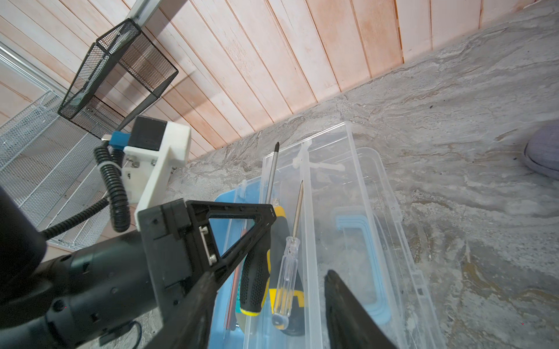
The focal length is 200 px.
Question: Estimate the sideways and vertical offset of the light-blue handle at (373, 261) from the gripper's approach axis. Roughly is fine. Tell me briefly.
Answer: Move the gripper 6 in right and 5 in down.

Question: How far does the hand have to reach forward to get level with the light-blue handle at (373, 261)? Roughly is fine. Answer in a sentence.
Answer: Projected onto the approach axis, the distance from the fingertips to the light-blue handle at (373, 261) comes to 5 in.

